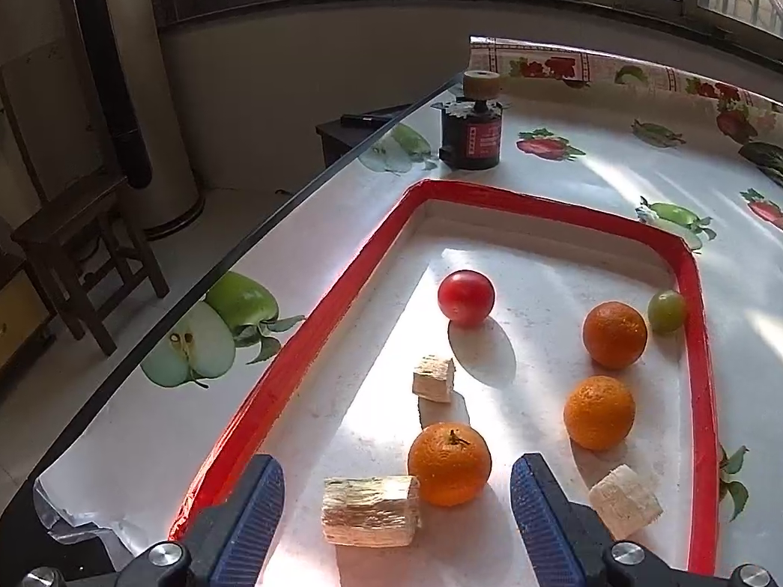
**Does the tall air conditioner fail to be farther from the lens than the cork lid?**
No.

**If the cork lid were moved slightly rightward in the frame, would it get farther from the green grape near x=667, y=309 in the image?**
No.

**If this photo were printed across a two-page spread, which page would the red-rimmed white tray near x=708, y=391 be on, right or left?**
Right.

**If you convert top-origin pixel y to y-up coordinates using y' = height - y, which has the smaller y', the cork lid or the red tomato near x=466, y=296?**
The red tomato.

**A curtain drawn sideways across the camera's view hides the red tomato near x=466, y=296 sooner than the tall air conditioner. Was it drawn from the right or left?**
Right.

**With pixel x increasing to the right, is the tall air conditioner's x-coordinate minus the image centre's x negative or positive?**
Negative.

